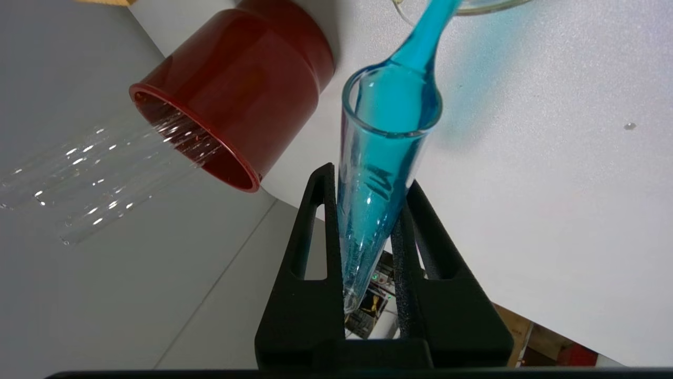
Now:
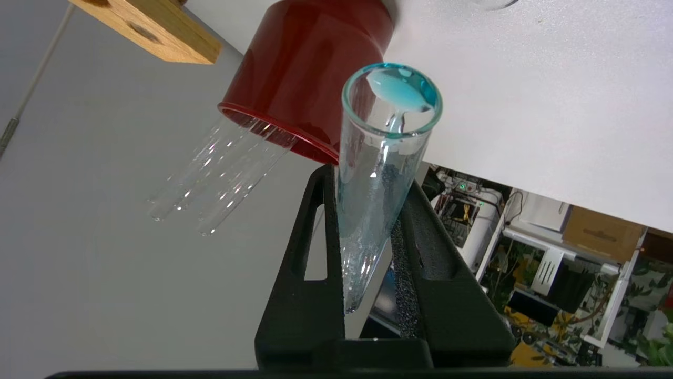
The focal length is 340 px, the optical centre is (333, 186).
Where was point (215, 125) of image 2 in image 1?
[128, 144]
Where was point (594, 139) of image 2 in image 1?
[496, 217]
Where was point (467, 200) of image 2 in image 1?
[377, 291]
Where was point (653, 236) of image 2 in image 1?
[530, 350]
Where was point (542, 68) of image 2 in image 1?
[459, 136]
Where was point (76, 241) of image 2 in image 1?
out of view
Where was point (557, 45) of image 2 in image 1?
[473, 113]
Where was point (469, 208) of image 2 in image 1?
[378, 300]
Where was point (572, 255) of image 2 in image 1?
hidden
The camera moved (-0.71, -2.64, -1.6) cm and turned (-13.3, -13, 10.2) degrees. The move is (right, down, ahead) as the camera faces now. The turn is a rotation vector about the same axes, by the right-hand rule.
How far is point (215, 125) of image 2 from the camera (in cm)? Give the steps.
Match in image 1: (128, 144)
Lens distortion: small
Without the rotation = (128, 144) rotated by (13.3, 13, -10.2) degrees = (205, 98)
Shift in y = 98 - 125 = -27 px
Pixels from centre = 98 - 186 = -88 px
Depth = (focal length × move down - pixels from centre × move ahead) / shift = (340 × (-2.64) - (-88) × (-1.6)) / (-27) = (-897.6 - 140.8) / (-27) = -1038.4 / (-27) = 38.5 cm
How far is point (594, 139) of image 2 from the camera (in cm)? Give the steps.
Match in image 1: (496, 217)
Lens distortion: small
Without the rotation = (496, 217) rotated by (13.3, 13, -10.2) degrees = (604, 94)
Shift in y = 94 - 139 = -45 px
Pixels from centre = 94 - 186 = -92 px
Depth = (focal length × move down - pixels from centre × move ahead) / shift = (340 × (-2.64) - (-92) × (-1.6)) / (-45) = (-897.6 - 147.2) / (-45) = -1044.8 / (-45) = 23.2 cm
